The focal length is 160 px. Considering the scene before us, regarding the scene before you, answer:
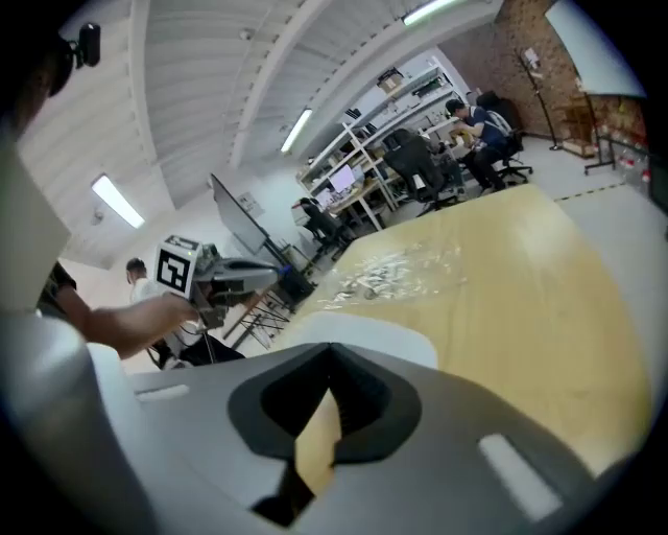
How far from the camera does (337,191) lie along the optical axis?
3.19 metres

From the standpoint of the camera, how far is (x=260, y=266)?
276mm

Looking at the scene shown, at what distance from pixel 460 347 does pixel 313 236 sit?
3.86 meters

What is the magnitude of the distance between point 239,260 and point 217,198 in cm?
153.4

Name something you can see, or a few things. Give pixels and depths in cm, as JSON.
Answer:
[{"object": "slipper", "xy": [355, 332], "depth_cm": 24.2}, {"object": "bag", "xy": [391, 273], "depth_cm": 33.2}]

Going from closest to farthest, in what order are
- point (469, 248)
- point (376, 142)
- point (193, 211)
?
point (469, 248), point (193, 211), point (376, 142)

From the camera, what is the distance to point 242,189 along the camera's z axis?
2866mm

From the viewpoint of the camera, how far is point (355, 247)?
1.994 ft

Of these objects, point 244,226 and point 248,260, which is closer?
point 248,260

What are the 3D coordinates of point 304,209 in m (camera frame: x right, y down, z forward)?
(-0.427, -0.814, 2.244)

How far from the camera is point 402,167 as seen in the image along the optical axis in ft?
5.00

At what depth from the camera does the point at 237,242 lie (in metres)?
2.28

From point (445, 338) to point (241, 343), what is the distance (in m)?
3.44

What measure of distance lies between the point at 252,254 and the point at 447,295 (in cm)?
254.9

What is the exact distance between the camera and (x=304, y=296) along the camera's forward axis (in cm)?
241.4

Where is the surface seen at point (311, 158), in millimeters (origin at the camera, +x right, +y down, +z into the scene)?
(-538, -2655, 3492)

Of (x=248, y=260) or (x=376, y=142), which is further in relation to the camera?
(x=376, y=142)

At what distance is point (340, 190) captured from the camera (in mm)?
3108
